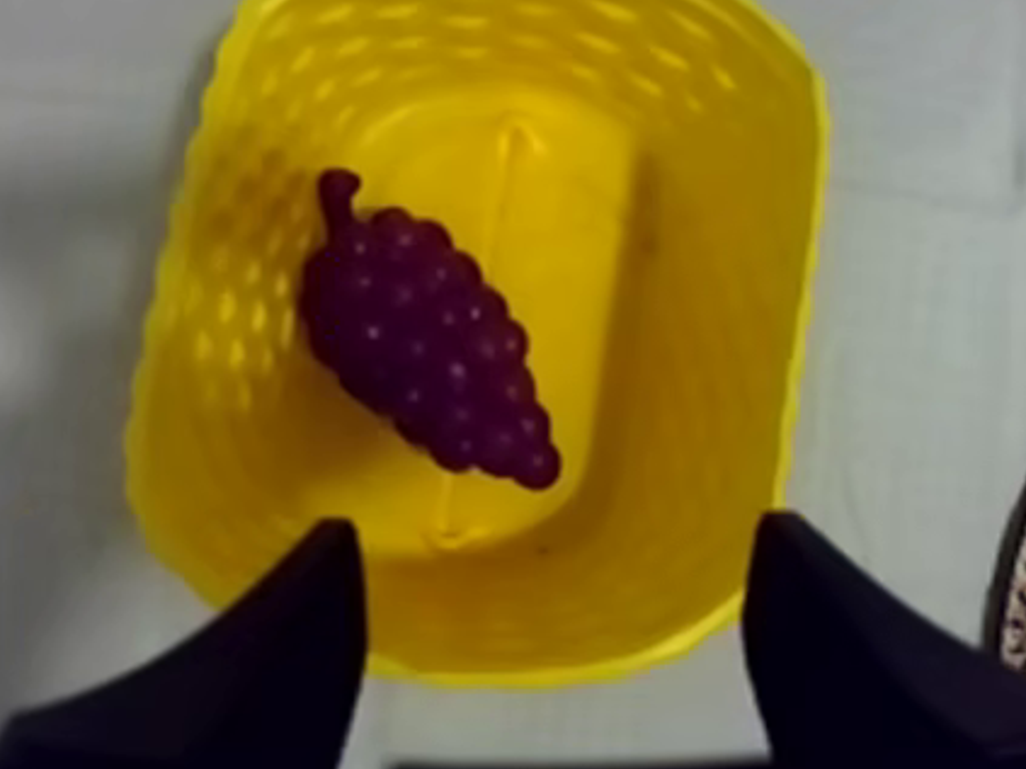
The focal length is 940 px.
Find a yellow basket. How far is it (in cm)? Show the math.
Pixel: (784, 209)
Edge pixels: (164, 248), (802, 359)
Span in the image = √((802 - 164)² + (359 - 248)²) = 648 px
Physical span ≈ 19.0 cm
Distance from the camera = focal length × physical span / span in the image = 940 × 19.0 / 648 = 27.6 cm
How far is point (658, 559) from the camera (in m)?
0.308
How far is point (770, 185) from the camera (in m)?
0.298
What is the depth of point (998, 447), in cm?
38.1
